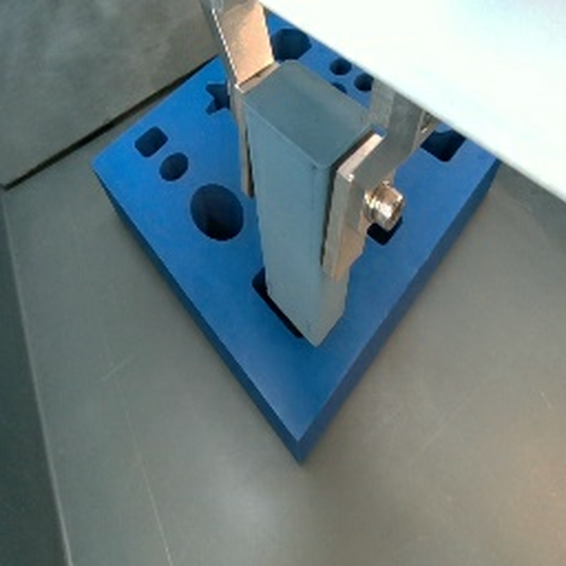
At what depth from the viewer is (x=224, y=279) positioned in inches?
8.45

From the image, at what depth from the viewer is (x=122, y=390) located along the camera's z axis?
9.64 inches

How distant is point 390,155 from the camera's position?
0.359 feet

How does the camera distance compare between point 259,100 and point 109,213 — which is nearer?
point 259,100

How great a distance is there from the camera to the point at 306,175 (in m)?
0.117

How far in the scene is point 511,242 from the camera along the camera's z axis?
10.41 inches

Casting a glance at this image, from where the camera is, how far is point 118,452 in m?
0.227

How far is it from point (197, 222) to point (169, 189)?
2.7cm

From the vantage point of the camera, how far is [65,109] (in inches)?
13.61

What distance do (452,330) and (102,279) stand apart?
27.2 cm

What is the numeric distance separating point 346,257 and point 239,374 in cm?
10.3

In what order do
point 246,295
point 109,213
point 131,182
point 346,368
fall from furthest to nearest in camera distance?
point 109,213
point 131,182
point 246,295
point 346,368

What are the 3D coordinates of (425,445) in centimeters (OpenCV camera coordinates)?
(9.2, 7.4, 21.2)

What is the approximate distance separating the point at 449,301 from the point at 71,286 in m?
0.298

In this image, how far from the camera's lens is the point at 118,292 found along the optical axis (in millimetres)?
279

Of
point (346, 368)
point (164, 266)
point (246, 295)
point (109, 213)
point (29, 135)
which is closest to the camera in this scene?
point (346, 368)

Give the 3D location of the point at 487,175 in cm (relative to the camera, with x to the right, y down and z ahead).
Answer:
(14.8, -5.8, 24.0)

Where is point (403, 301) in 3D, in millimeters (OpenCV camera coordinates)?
(78, 8, 213)

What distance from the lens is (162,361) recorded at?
9.89 inches

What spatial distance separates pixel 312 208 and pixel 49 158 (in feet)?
1.114

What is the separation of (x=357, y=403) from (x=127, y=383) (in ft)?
0.527

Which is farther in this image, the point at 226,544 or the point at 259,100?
the point at 226,544

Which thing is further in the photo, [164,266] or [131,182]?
[131,182]
